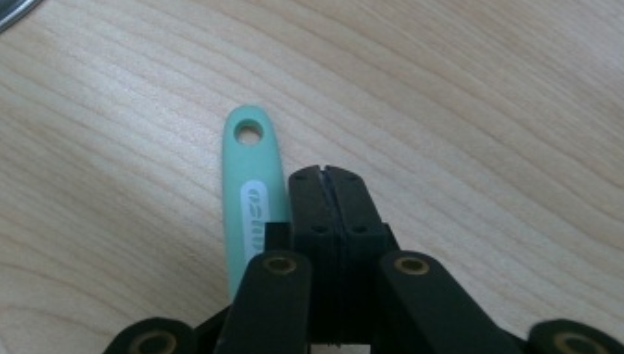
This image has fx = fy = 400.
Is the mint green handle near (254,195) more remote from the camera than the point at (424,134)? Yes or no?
No
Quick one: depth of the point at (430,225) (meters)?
Roughly 0.121 m from the viewpoint.
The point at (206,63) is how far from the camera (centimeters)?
Approximately 12.2 cm.
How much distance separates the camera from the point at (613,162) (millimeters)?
132 mm from the camera.
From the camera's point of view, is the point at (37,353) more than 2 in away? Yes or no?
Yes
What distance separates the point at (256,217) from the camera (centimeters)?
The camera is 9.0 cm from the point at (256,217).
